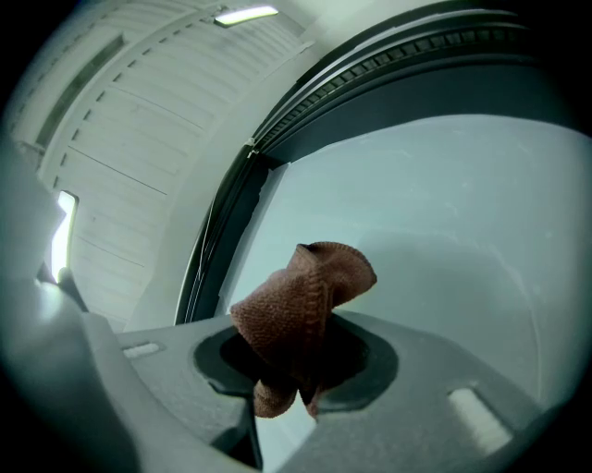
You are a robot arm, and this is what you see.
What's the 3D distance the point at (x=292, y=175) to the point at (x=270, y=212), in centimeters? 9.5
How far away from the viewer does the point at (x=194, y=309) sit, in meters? 0.311
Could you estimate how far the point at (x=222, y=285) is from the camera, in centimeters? 36.3
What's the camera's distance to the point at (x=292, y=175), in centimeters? 28.8
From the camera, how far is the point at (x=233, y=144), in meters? 1.059
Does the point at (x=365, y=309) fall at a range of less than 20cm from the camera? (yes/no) yes
